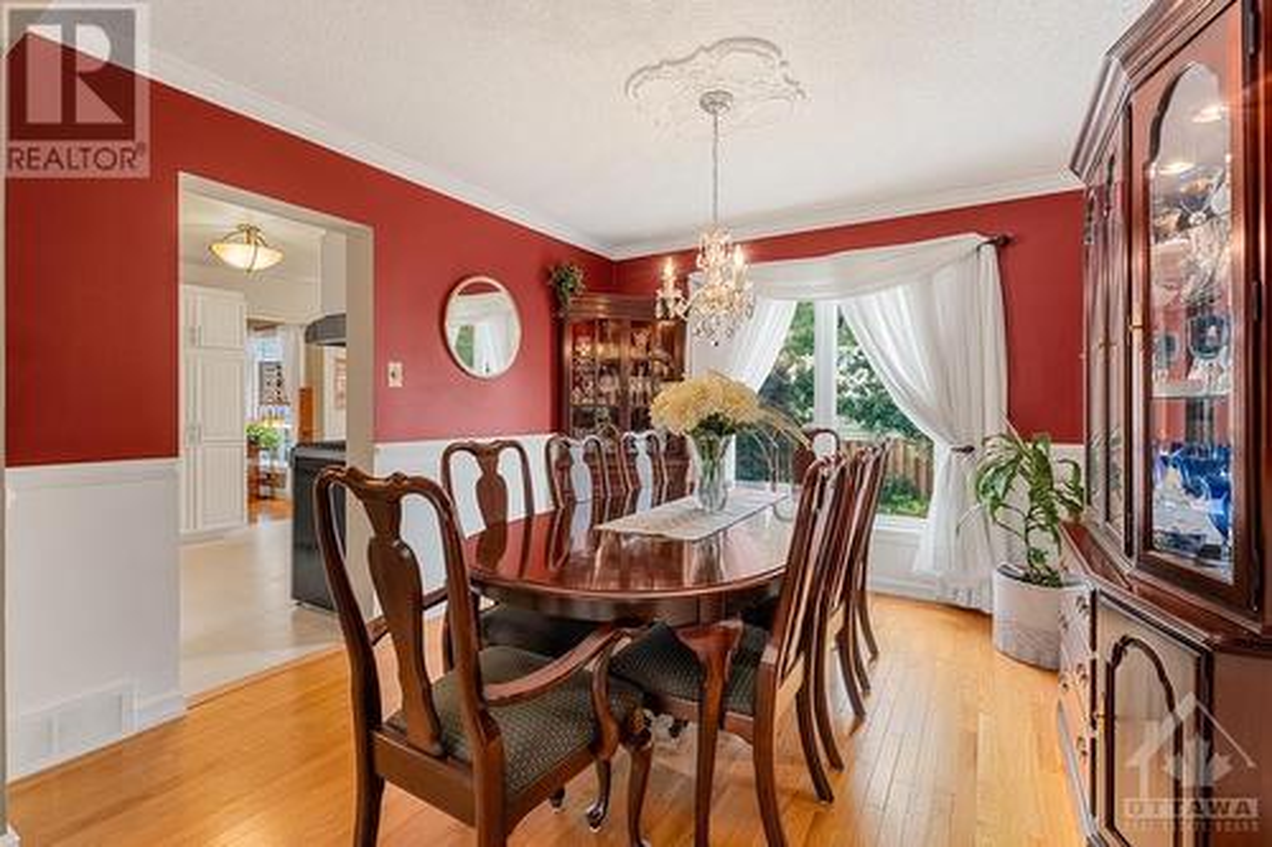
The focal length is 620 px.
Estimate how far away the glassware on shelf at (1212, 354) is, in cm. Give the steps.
Edge pixels: (1209, 314), (1209, 394)
True size ≈ 18.0 cm
Size in the image = 394 − 314 = 80 px
Depth = focal length × true size ÷ size in the image = 620 × 18.0 ÷ 80 = 139.5 cm
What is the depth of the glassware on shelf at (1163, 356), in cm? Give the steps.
Edge pixels: (1165, 332), (1165, 380)
True size ≈ 12.2 cm
Size in the image = 380 − 332 = 48 px
Depth = focal length × true size ÷ size in the image = 620 × 12.2 ÷ 48 = 157.6 cm
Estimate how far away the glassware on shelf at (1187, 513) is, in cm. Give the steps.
Edge pixels: (1196, 442), (1196, 564)
True size ≈ 28.5 cm
Size in the image = 564 − 442 = 122 px
Depth = focal length × true size ÷ size in the image = 620 × 28.5 ÷ 122 = 144.8 cm
